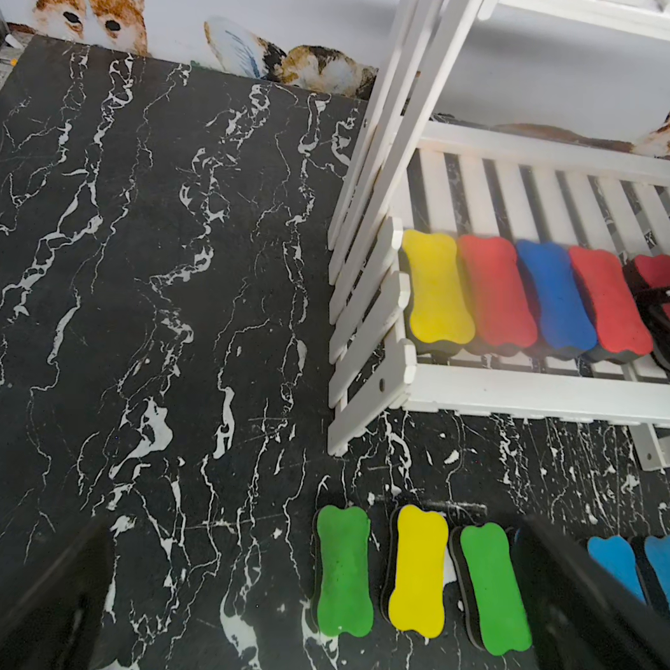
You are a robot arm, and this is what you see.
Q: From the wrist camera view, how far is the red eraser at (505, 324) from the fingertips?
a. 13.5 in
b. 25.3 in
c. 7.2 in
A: c
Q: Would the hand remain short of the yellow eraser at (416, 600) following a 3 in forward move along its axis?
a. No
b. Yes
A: b
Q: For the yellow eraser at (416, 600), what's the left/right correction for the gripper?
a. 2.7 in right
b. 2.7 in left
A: a
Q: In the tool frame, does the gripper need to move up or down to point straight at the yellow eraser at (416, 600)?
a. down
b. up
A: a
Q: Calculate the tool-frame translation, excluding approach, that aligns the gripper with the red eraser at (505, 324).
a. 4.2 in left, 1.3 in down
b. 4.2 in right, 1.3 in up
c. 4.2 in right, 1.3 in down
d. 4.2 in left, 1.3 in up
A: c
